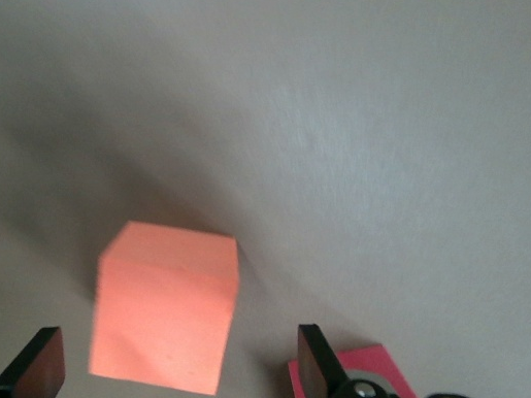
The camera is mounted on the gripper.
What's the actual width across the orange block? Measure in inches. 2.3 inches
